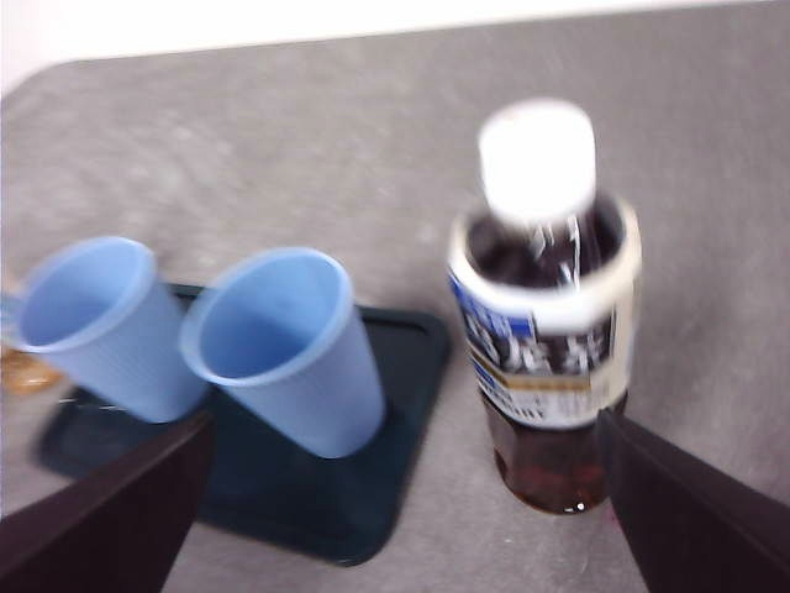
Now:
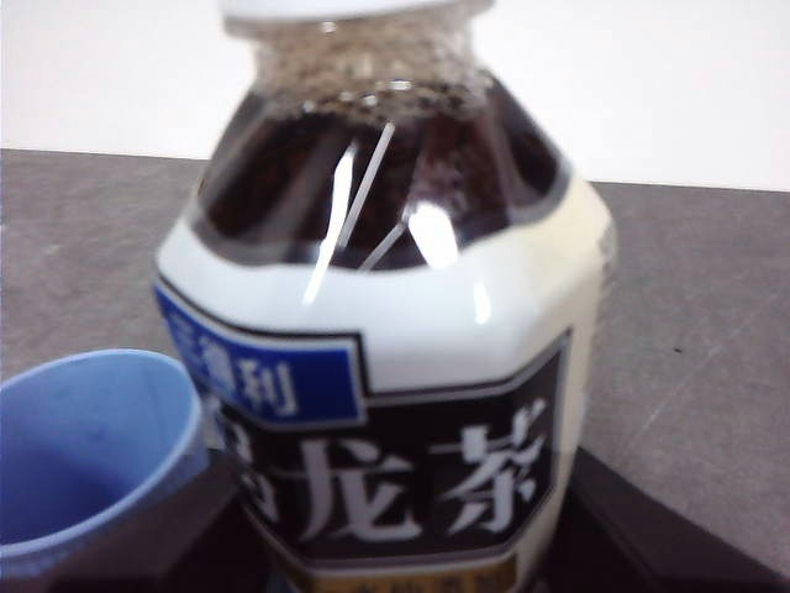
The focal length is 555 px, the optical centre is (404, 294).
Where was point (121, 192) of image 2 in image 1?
[268, 84]
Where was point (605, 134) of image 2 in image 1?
out of view
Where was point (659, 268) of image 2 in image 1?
out of view
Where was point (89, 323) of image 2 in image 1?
[265, 211]
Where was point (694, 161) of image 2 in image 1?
out of view
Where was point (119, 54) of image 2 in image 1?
out of view
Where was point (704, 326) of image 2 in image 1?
out of view
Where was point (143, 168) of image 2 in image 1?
[282, 55]
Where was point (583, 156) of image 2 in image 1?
out of view
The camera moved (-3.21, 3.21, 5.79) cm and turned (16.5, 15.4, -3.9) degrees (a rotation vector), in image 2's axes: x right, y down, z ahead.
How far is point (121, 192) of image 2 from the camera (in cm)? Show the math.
Match in image 1: (268, 84)
Lens distortion: small
Corrected for the turn = (268, 84) rotated by (-16.5, -15.4, 3.9) degrees = (120, 228)
Shift in y = 228 - 192 = 36 px
Pixels from centre = 228 - 294 = -66 px
Depth = (focal length · move down - pixels from centre · move ahead) / shift = (555 · 3.21 - (-66) · 5.79) / 36 = (1781.55 - (-382.14)) / 36 = 2163.69 / 36 = 60.1 cm
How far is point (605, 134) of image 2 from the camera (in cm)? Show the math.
Match in image 1: out of view, so can't triangulate
Estimated depth ≈ 58.3 cm
